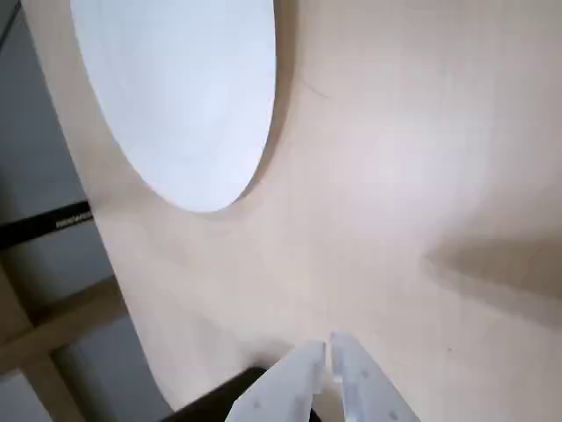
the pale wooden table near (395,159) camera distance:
10.0 cm
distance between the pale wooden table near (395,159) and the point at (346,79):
3.1 cm
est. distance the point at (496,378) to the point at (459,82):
9.9 cm
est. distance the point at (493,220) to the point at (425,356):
6.2 cm
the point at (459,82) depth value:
8.2 cm
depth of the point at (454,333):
11.0 cm
